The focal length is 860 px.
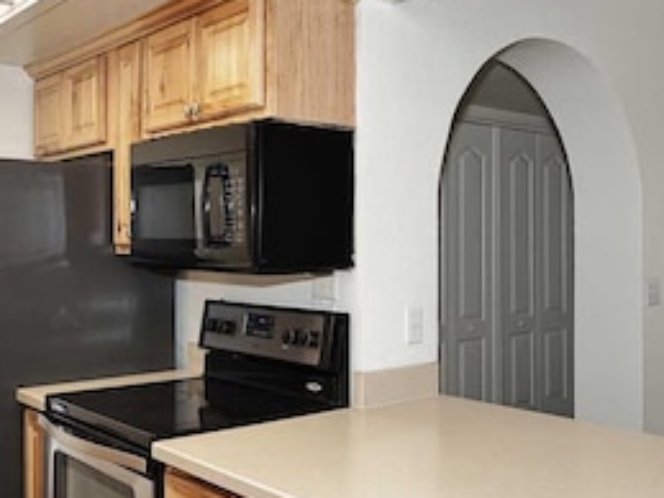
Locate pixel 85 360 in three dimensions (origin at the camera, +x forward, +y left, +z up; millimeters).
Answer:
(3027, 854, -387)

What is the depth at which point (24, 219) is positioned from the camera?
2837mm

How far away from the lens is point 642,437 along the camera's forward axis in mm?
2127

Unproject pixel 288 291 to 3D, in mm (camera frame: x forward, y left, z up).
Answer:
(2815, 139, -137)

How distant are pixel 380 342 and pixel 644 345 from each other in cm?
119

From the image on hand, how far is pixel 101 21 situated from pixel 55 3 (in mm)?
238

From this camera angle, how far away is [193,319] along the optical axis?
10.6 feet

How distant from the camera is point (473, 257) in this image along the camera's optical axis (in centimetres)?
405

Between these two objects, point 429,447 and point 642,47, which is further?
point 642,47

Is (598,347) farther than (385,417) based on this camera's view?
Yes

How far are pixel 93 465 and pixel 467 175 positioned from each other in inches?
90.6

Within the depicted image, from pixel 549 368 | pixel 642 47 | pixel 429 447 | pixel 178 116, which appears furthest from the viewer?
pixel 549 368

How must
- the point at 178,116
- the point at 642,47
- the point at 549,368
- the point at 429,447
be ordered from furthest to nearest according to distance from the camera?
the point at 549,368 > the point at 642,47 > the point at 178,116 > the point at 429,447

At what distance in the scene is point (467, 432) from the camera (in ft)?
7.26

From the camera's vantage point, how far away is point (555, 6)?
288 centimetres

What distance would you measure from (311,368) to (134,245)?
737mm

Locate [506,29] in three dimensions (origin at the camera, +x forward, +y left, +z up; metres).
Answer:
(2.78, -0.58, 0.72)

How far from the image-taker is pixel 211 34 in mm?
2498

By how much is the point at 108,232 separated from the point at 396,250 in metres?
1.08

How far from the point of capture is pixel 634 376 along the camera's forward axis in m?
3.18

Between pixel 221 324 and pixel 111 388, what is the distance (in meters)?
0.42

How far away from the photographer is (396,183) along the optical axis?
259cm
